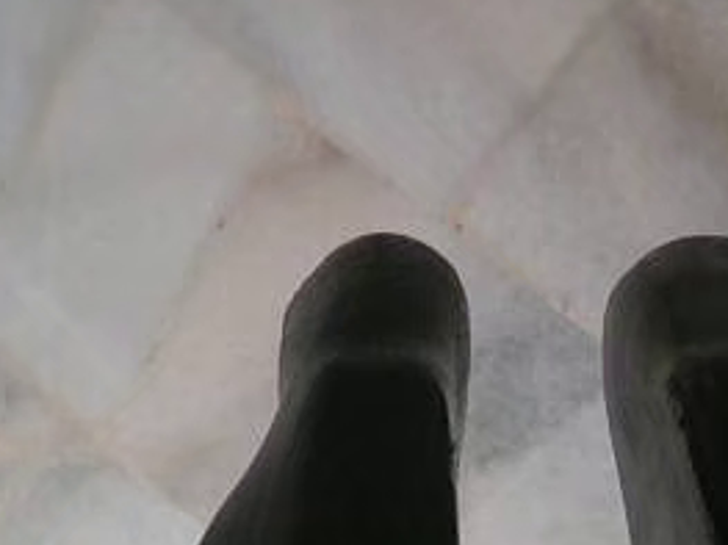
Kindly provide the distance between the spot at pixel <145, 250> and the spot at pixel <516, 206>.
Options: 381 mm | 215 mm
Answer:
215 mm
Estimate the distance between the camera and the spot at pixel <638, 109>.
Options: 587 mm | 343 mm | 200 mm
Answer:
587 mm
What's the distance to the spot at pixel <145, 250> from the camera position?
Options: 661 mm | 1024 mm
Answer:
661 mm
How far into the scene is the spot at pixel <65, 432>, counting from the camera?
Options: 1043 mm | 679 mm | 442 mm
Answer:
679 mm
Guess how far the spot at pixel <516, 206> is from the lens.
Options: 1292 mm | 605 mm | 2760 mm | 283 mm
Answer:
605 mm
How far does the spot at pixel <424, 217> lie from the point of view of this shot?
Options: 1019 mm | 1680 mm | 618 mm
Answer:
618 mm
How far from the camera would you say the spot at pixel <516, 214> is?
Options: 605 mm | 2650 mm | 990 mm | 1620 mm
Answer:
605 mm
